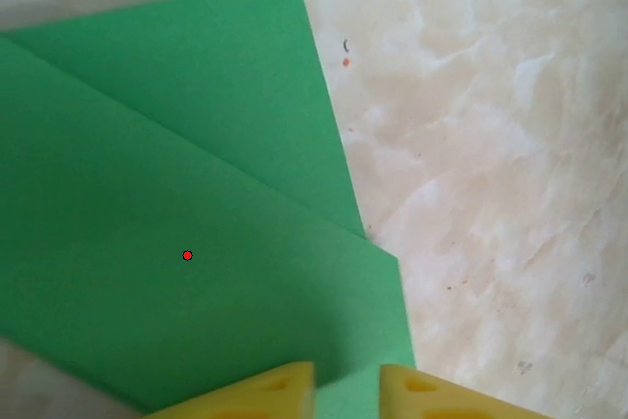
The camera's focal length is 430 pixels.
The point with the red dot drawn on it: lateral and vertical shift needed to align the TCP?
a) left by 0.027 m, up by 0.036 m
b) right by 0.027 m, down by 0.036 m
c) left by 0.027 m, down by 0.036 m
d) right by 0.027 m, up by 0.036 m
a
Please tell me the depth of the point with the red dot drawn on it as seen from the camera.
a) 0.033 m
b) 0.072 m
b
